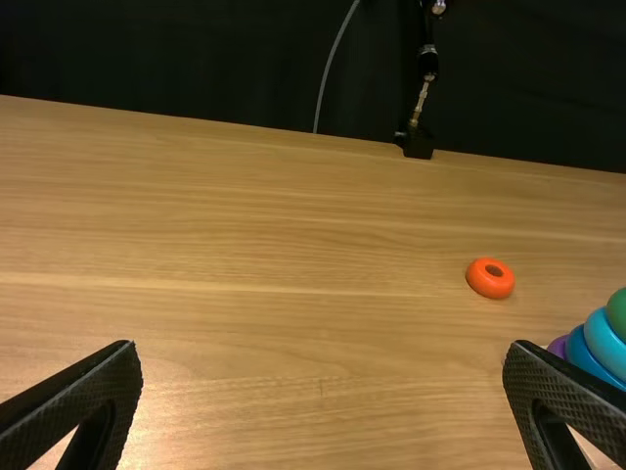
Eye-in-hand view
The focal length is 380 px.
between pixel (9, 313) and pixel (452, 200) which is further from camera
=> pixel (452, 200)
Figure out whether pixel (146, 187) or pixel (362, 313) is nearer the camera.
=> pixel (362, 313)
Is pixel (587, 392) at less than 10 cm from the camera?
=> yes
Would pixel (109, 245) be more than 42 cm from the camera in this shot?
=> no
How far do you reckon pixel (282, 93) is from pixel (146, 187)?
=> 33.8 cm
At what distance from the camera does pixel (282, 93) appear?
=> 65.4 cm
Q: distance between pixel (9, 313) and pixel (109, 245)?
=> 8.7 cm
